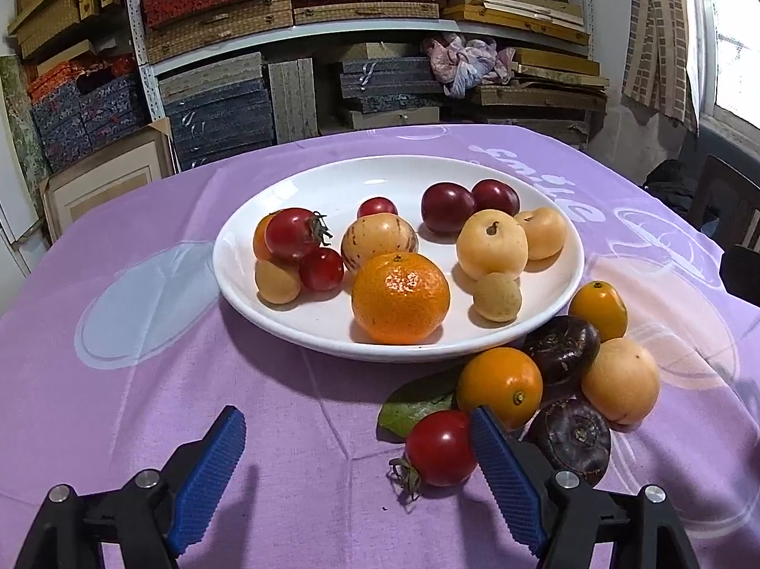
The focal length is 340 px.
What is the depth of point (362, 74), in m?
1.013
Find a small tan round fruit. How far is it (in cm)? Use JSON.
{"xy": [545, 227], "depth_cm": 19.4}
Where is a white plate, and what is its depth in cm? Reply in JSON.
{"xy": [320, 325], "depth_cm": 19.2}
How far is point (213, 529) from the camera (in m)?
0.119
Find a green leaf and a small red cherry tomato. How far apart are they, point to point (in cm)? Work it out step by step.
Green leaf: at (425, 395), depth ≈ 15.6 cm
Small red cherry tomato: at (320, 268), depth ≈ 19.7 cm
Offset across the image ≈ 8.5 cm
Depth offset = 19.7 - 15.6 = 4.1 cm
Straight-line distance = sqrt(offset across the image^2 + depth offset^2) = sqrt(8.5^2 + 4.1^2) = 9.4 cm
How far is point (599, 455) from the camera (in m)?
0.106
